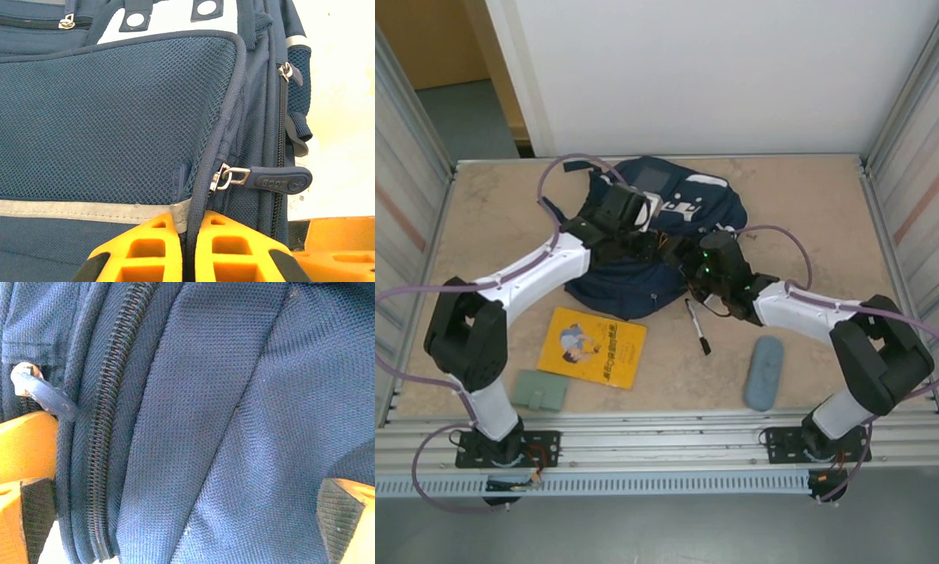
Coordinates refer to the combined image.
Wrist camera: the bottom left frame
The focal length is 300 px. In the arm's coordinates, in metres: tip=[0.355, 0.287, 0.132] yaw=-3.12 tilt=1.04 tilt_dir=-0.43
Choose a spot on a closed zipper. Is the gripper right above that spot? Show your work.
Closed zipper: at (124, 357)
Where the gripper would land: (195, 489)
Error right in the image ~ -0.008 m
Error up in the image ~ 0.042 m
Image right, in the arm's axes = (cos(yaw), sin(yaw)) = (cos(-3.12), sin(-3.12)) = (-1.000, -0.022)
Image up, in the arm's axes = (-sin(yaw), cos(yaw)) = (0.022, -1.000)
Move = error right * image right + error up * image up = -0.008 * (-1.000, -0.022) + 0.042 * (0.022, -1.000) = (0.009, -0.042) m
Goal = tip + move = (0.355, 0.287) + (0.009, -0.042) = (0.364, 0.245) m
Distance to move = sqrt(0.009**2 + (-0.042)**2) = 0.043 m
Lined up (within 0.02 m)? 0.043 >= 0.02, so no
